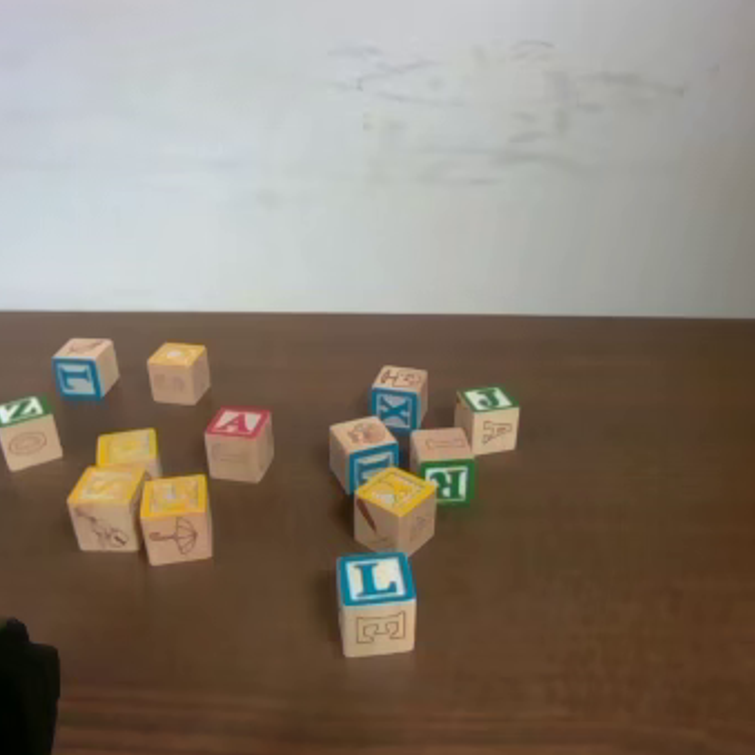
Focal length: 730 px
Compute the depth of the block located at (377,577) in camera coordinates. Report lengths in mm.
Approximately 304 mm.

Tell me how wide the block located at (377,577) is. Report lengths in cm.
It's about 3.1 cm across.

